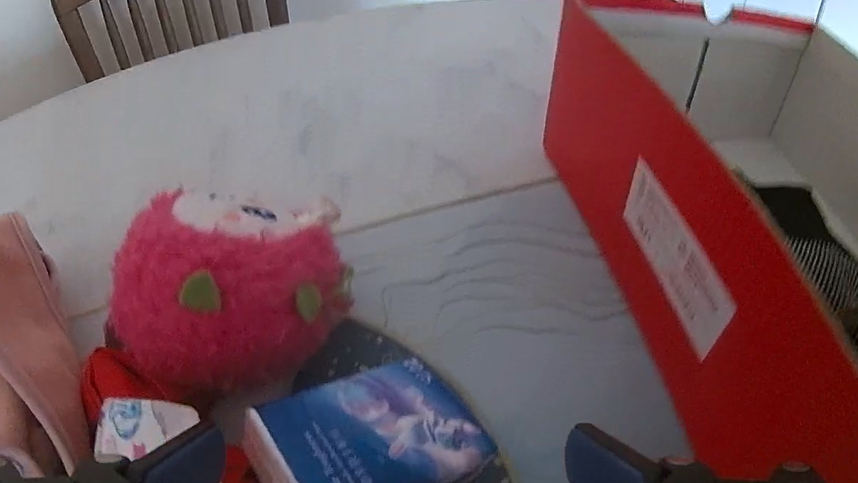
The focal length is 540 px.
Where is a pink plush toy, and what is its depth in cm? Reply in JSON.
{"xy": [224, 295], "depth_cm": 16.7}
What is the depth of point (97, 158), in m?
0.342
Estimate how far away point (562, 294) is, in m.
0.249
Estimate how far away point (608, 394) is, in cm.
21.6
